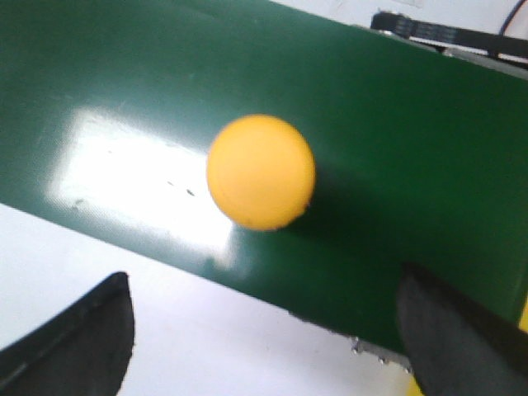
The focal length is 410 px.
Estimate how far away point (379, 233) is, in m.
0.208
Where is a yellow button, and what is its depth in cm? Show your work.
Location: (260, 171)
Opposite edges: (261, 115), (261, 230)
Apparent size = 230 − 115 = 115 px
Real size ≈ 3.5 cm
Depth = focal length × real size ÷ apparent size = 410 × 3.5 ÷ 115 = 12.5 cm
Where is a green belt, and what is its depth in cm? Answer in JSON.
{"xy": [100, 74], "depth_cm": 21.8}
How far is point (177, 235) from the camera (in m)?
0.213
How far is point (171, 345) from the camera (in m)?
0.282
